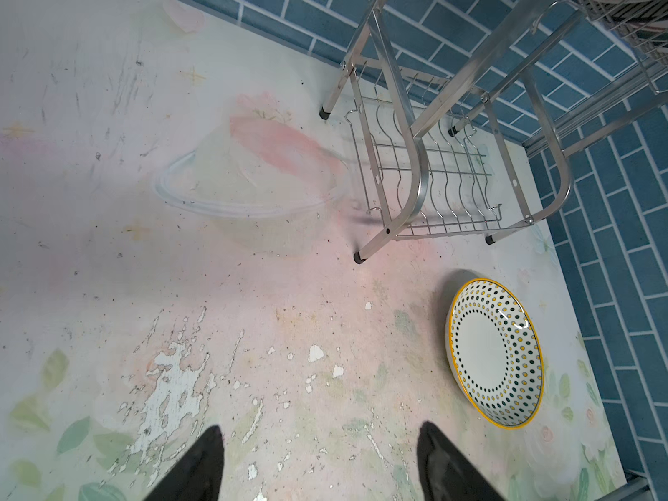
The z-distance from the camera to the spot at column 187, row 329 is 27.2 cm.
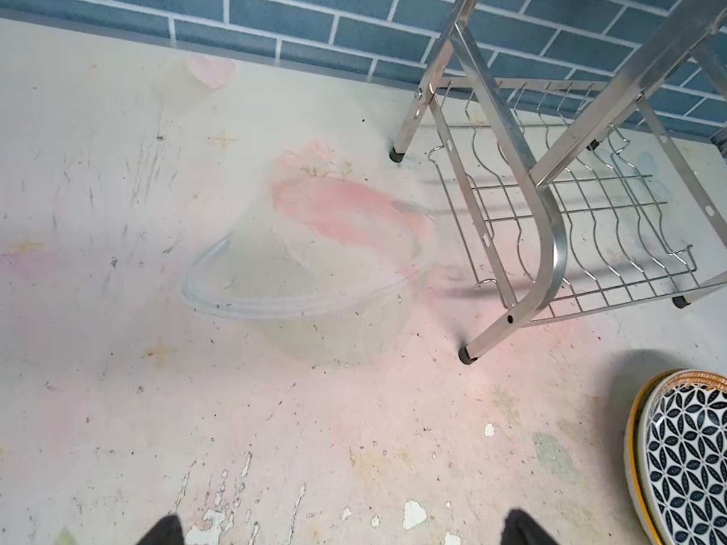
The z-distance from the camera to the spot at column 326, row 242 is 39.2 cm.
